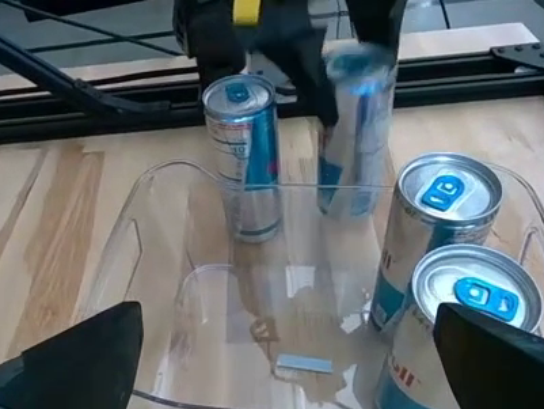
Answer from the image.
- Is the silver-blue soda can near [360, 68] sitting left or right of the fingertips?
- The silver-blue soda can near [360, 68]? right.
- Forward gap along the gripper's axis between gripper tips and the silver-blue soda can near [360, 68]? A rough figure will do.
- Close to 9 inches.
